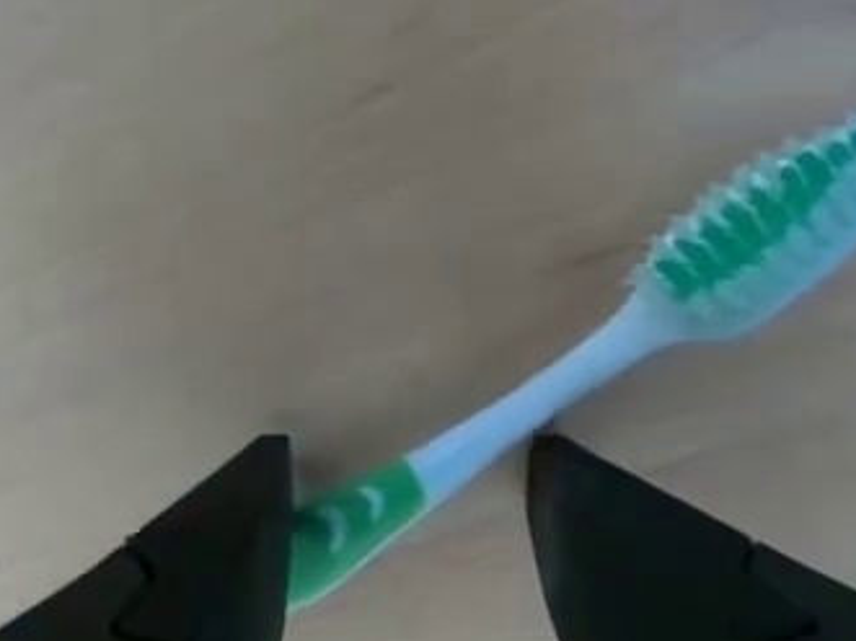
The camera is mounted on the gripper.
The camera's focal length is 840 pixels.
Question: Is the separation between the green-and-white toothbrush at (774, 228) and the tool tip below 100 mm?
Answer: Yes.

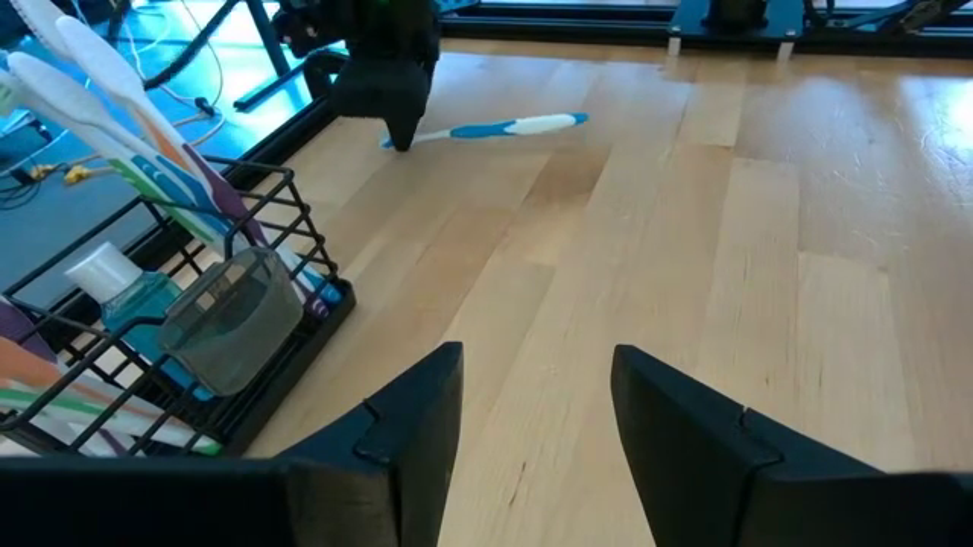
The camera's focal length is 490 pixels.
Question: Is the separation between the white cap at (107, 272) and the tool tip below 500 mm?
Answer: Yes.

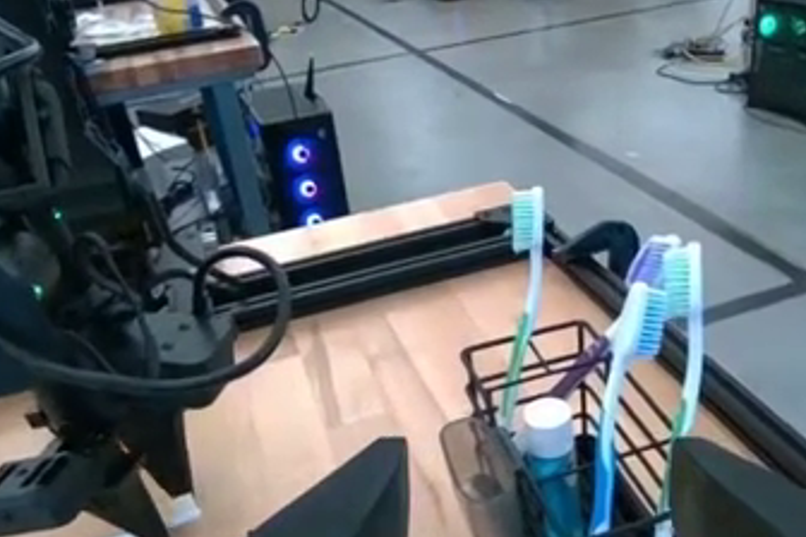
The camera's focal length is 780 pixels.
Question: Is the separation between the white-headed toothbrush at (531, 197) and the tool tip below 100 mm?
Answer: No.

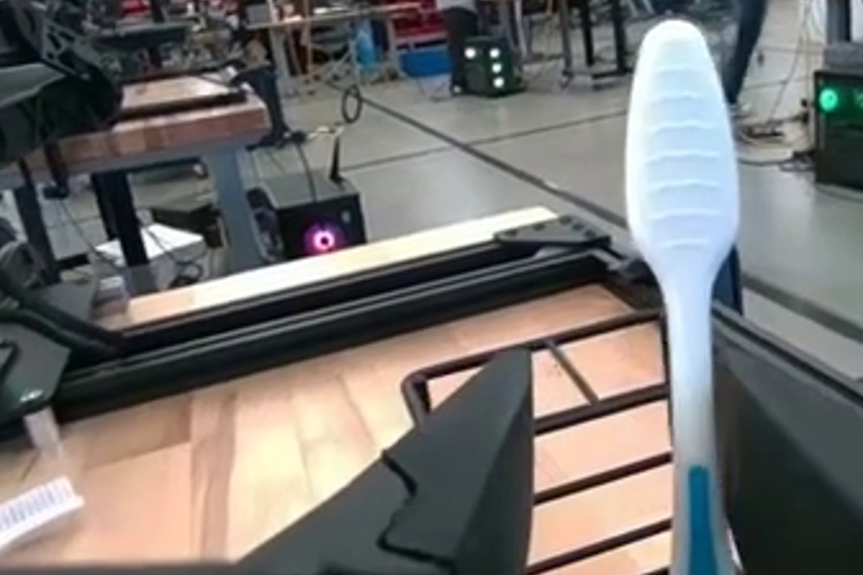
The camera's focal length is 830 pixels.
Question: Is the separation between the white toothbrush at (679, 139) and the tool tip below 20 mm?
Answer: No.

